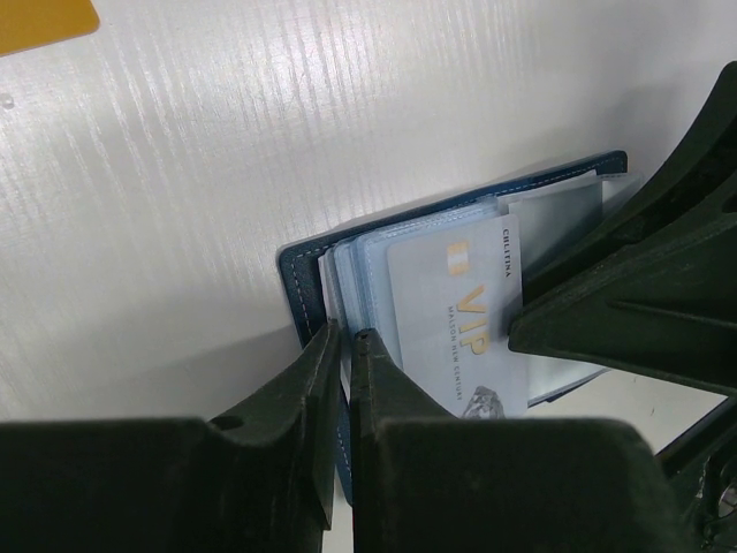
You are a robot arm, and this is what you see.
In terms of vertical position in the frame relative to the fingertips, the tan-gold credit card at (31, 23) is further up.
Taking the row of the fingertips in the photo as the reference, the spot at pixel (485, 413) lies below it.
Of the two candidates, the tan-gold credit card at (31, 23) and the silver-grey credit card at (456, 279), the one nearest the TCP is the silver-grey credit card.
